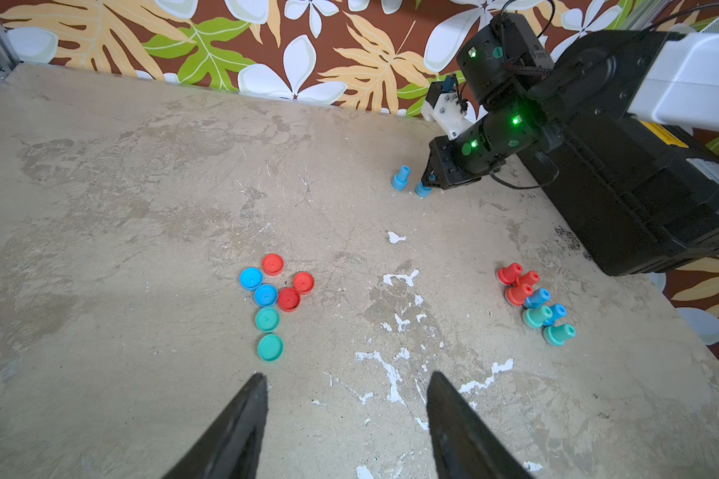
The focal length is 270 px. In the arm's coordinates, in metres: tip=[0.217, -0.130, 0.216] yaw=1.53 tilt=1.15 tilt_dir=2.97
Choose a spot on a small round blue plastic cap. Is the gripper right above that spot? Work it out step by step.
Small round blue plastic cap: at (250, 278)
Where the gripper would land: (291, 432)
Error right in the image ≈ -0.068 m
Error up in the image ≈ 0.140 m
Image right, in the arm's axes = (cos(yaw), sin(yaw)) = (cos(1.53), sin(1.53)) = (0.041, 0.999)
Image up, in the arm's axes = (-sin(yaw), cos(yaw)) = (-0.999, 0.041)
Move = error right × image right + error up × image up = -0.068 × (0.041, 0.999) + 0.140 × (-0.999, 0.041) = (-0.143, -0.062) m
Target = tip + move = (0.217, -0.130) + (-0.143, -0.062) = (0.074, -0.192) m
Length of the move = √((-0.143)² + (-0.062)²) = 0.156 m
Lined up (within 0.02 m)? 0.156 ≥ 0.02, so no
